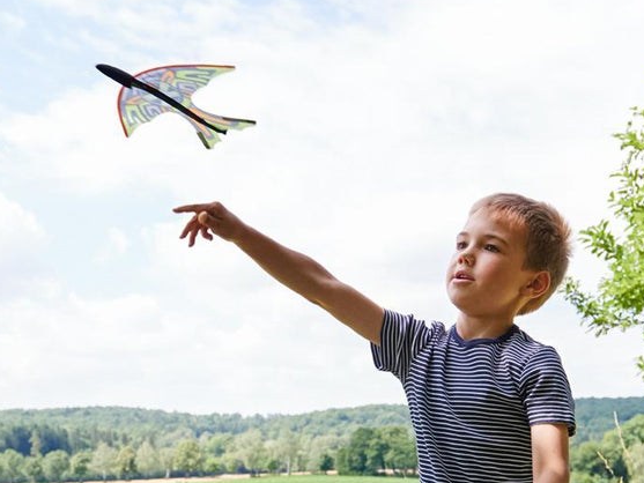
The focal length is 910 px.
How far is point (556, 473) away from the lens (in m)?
2.06

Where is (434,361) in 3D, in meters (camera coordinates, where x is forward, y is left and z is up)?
(2.51, -0.31, -0.34)

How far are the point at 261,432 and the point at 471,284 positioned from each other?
59.0 m

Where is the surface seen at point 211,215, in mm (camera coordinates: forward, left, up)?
(2526, 305, 64)

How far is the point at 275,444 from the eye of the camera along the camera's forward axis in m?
51.6

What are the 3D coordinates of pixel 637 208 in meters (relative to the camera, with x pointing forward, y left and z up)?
(9.24, -3.15, 0.30)

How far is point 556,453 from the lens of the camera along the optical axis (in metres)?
2.10

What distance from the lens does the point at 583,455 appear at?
641cm

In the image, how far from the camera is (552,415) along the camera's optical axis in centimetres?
216

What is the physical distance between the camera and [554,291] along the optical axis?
2.59 meters

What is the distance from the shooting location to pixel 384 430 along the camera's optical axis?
110ft

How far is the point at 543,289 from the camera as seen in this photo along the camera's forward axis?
258 centimetres

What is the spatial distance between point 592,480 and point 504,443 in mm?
5377

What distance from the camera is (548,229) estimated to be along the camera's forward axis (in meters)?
2.55

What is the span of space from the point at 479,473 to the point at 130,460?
3828 centimetres
